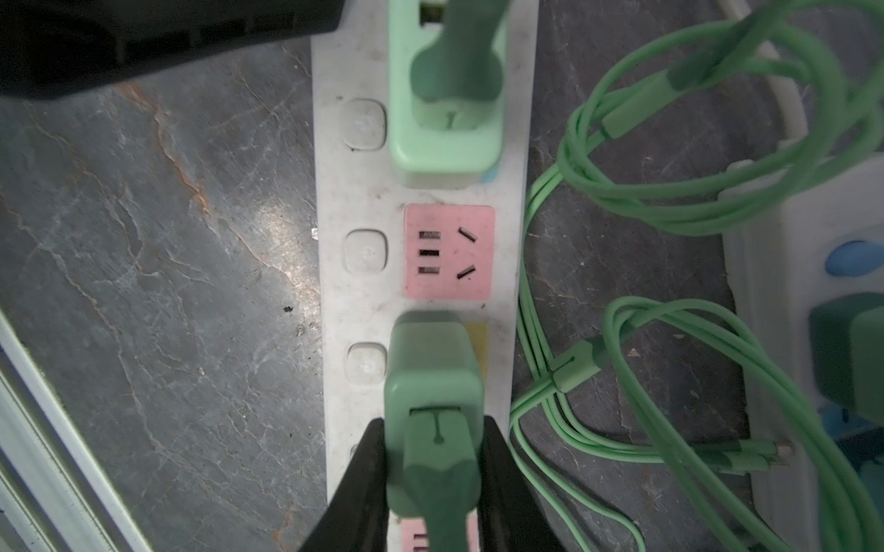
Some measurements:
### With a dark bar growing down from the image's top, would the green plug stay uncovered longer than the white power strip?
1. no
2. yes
2. yes

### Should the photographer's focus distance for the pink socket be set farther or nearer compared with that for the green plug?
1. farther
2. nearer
1. farther

